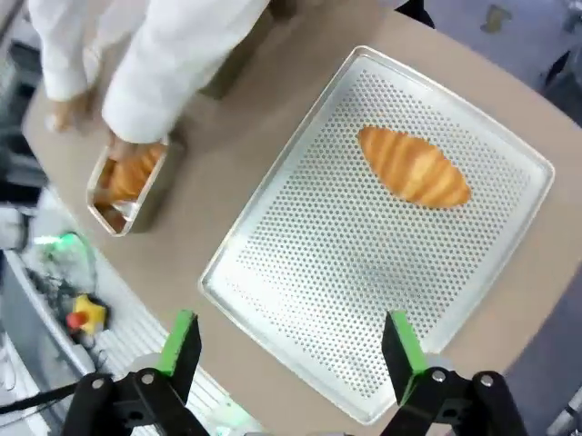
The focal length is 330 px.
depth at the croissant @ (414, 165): 33.0cm.
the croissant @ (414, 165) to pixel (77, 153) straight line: 64.0cm.
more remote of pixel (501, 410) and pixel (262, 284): Pixel (262, 284).
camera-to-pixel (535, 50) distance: 102.5cm.
